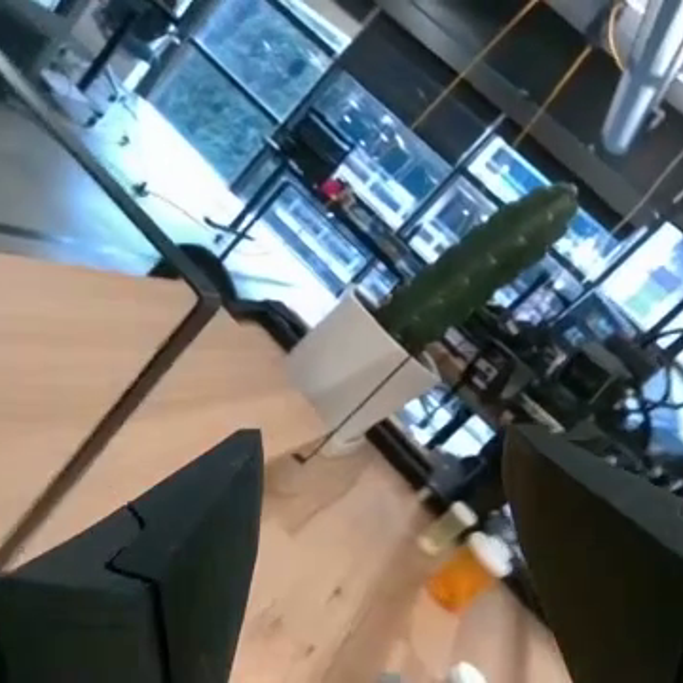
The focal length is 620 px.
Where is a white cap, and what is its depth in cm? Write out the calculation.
Position in the image: (486, 547)
Opposite edges: (478, 532), (507, 573)
Apparent span = sqrt((507 - 478)^2 + (573 - 532)^2) = 50 px
Physical span: about 4.3 cm
Distance from the camera = focal length * physical span / apparent span = 620 * 4.3 / 50 = 53.3 cm
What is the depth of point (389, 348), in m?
0.584
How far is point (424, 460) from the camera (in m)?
0.808
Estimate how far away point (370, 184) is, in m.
4.277
